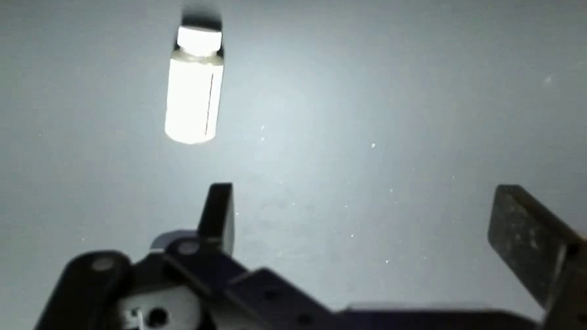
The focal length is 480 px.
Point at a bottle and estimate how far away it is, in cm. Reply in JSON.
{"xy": [196, 65], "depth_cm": 45.0}
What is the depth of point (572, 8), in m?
0.482
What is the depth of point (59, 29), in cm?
47.6
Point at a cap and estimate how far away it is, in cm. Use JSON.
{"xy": [198, 39], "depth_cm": 45.0}
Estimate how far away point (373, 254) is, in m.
0.579
